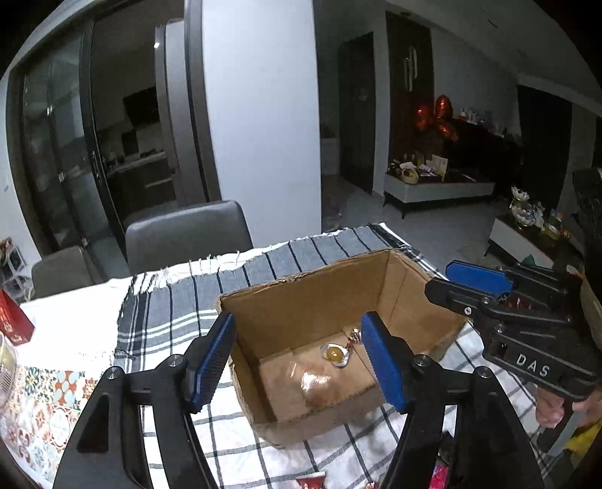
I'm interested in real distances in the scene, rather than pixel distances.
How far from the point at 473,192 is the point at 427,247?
1.506 metres

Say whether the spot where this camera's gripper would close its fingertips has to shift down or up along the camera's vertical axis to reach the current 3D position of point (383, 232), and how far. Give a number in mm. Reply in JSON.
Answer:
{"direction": "up", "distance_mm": 100}

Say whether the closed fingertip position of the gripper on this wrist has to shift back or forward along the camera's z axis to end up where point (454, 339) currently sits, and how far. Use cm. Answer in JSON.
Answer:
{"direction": "forward", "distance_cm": 6.7}

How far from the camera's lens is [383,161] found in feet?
7.642

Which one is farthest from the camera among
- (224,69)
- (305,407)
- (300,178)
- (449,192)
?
(449,192)

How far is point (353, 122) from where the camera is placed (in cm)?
266.4

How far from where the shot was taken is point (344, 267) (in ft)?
0.917

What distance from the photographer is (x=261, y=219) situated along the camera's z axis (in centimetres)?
140.9

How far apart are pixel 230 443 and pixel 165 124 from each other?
61.57 inches

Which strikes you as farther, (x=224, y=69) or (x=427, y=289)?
(x=224, y=69)

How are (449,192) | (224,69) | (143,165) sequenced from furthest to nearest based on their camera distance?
(143,165), (449,192), (224,69)

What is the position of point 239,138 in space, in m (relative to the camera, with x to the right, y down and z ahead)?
(-0.310, -0.623, 1.091)

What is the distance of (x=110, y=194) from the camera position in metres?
1.068

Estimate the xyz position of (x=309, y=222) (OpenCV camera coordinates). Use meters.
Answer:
(0.077, -0.223, 1.523)

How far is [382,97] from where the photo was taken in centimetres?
195.3

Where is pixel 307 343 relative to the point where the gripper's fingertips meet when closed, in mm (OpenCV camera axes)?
(15, 102, 215)

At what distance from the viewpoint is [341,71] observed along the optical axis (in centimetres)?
243.9

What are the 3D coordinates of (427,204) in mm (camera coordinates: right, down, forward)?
(1565, -618, 2442)

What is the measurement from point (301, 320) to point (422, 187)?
90.69 inches

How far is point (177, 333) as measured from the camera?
0.376m

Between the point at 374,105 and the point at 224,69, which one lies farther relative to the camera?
the point at 374,105

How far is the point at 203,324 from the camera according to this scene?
394 millimetres

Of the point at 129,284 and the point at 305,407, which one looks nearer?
the point at 305,407

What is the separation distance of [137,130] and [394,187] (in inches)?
142.08

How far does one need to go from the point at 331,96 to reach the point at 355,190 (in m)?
1.505

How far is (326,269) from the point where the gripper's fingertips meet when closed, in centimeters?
14.7

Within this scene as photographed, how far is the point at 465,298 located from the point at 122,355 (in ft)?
1.692
